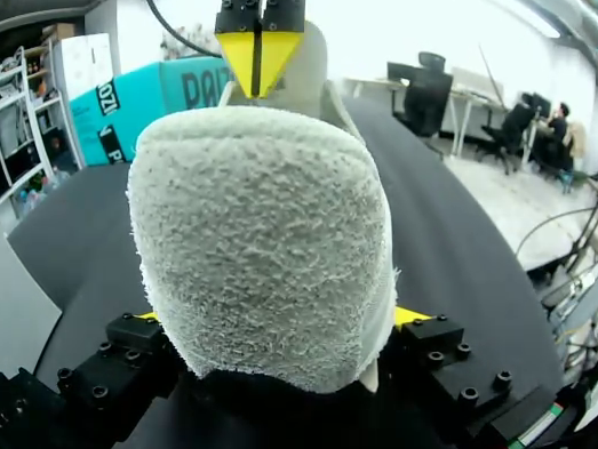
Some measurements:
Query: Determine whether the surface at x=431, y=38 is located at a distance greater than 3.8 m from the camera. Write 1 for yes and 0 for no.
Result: 0
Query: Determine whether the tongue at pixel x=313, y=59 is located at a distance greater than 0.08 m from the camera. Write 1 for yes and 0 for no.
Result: 1
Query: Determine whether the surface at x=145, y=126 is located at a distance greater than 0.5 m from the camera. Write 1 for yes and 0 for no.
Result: 0
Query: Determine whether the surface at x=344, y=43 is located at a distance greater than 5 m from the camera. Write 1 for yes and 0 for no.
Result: 0
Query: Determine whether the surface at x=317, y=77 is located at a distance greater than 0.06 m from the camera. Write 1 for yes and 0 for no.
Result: 1
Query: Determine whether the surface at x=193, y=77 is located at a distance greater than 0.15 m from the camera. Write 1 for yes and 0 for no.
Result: 1
